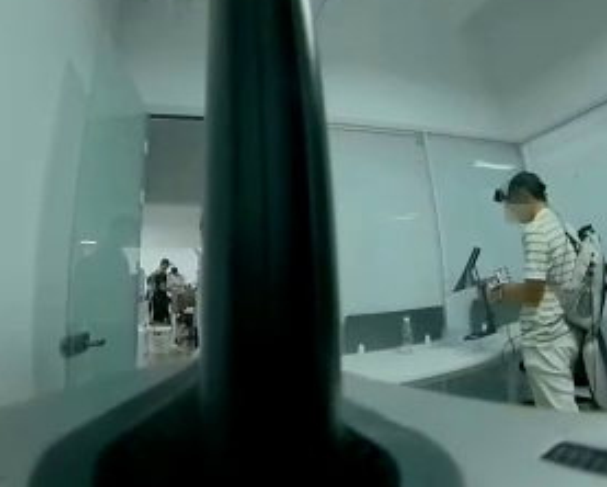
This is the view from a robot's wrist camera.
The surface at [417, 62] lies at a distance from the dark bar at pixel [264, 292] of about 2.948 m.
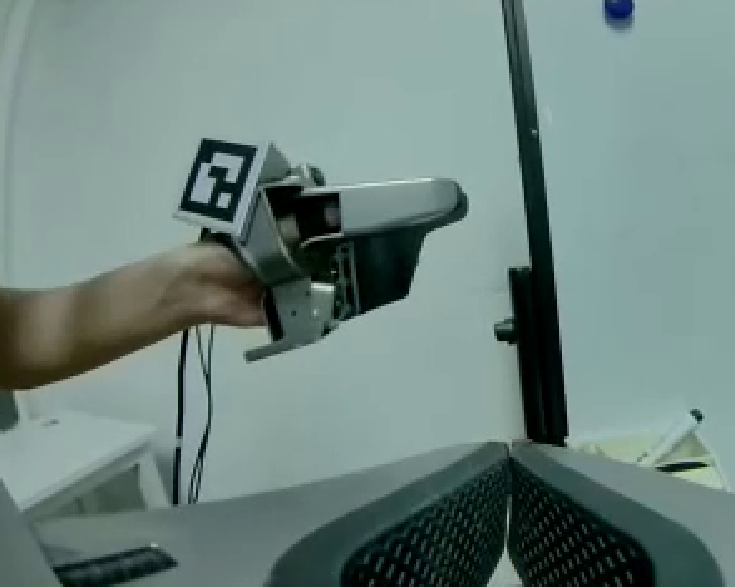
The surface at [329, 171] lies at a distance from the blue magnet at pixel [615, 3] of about 0.831 m.
